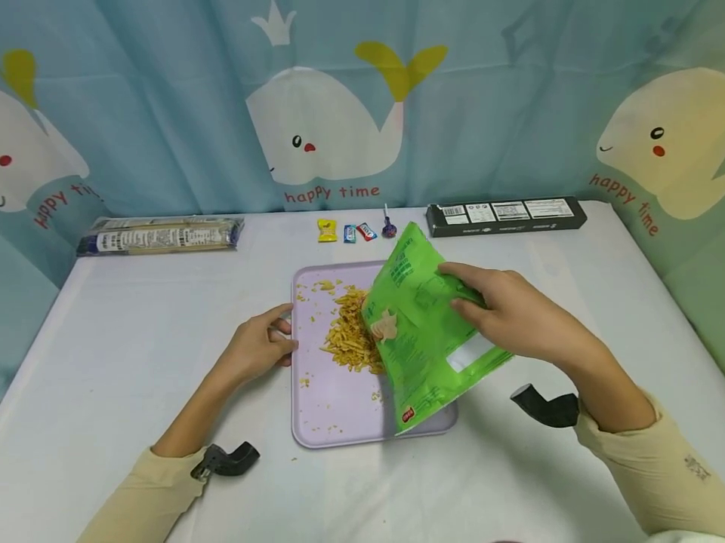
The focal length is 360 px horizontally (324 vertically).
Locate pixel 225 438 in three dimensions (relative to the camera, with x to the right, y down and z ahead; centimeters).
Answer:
(-17.0, 23.2, 44.8)

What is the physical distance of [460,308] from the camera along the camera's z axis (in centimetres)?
33.8

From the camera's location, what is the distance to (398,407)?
1.300ft

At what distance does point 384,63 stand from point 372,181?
22.2 cm

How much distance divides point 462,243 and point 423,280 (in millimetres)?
308

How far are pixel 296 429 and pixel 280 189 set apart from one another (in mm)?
433

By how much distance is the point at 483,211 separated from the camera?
65.5 cm

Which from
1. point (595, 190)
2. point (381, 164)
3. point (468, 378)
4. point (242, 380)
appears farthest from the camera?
point (595, 190)

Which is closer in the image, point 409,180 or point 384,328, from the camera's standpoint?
point 384,328

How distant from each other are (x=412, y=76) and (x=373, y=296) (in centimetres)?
33.4

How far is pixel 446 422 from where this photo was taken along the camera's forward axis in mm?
460

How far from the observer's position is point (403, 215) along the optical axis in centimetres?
72.0

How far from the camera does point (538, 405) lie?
344 mm

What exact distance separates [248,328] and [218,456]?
0.163 m

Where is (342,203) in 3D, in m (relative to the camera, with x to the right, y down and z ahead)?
(-0.039, -0.147, 0.702)

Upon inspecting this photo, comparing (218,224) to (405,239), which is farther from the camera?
(218,224)

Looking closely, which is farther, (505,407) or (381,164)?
(381,164)

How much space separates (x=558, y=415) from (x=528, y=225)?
16.58 inches

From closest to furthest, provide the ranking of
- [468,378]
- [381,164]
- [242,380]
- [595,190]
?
1. [468,378]
2. [242,380]
3. [381,164]
4. [595,190]

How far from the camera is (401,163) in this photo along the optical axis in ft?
2.030

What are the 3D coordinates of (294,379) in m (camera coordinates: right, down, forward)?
(-0.096, 0.168, 0.503)

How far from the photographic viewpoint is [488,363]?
32.9cm

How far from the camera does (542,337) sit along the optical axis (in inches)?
10.85
